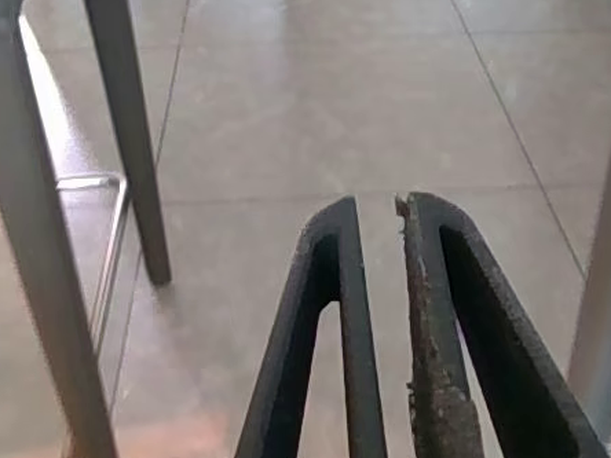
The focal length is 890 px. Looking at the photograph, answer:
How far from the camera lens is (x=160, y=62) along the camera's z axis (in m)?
1.75

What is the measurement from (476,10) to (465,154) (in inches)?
23.98

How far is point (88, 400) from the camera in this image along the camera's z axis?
726 mm

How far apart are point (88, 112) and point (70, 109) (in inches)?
1.47

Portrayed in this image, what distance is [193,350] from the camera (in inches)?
42.09

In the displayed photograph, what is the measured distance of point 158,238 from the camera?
112.2 centimetres

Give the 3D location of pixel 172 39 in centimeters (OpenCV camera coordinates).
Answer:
(-27.3, -39.1, 183.4)

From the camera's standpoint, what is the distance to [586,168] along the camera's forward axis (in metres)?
1.37

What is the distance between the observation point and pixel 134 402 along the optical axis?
1.00 meters

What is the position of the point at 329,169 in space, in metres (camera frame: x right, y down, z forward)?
(0.039, -0.092, 1.399)

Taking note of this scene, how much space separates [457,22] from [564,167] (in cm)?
58.9

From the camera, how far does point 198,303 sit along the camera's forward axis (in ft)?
3.75

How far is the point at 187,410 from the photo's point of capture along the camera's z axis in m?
0.99

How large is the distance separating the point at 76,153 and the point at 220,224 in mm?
339

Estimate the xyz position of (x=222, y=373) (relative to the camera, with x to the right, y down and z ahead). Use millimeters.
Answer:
(-97, 171, 1036)

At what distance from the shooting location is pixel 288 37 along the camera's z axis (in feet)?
6.01
